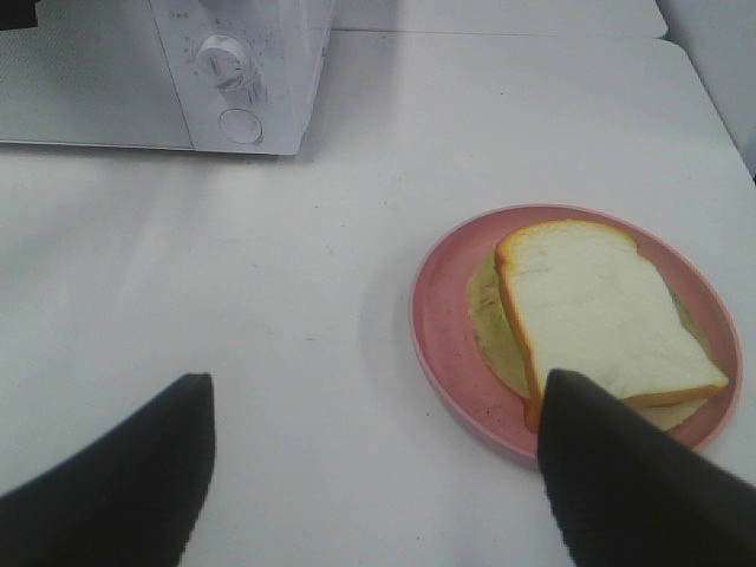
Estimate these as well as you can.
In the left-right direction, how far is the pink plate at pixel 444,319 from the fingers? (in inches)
Right 2.1 inches
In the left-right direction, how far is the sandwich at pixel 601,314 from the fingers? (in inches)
Right 5.6 inches
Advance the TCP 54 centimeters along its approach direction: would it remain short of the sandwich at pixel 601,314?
No
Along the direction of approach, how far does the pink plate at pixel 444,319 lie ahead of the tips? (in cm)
About 27.2 centimeters
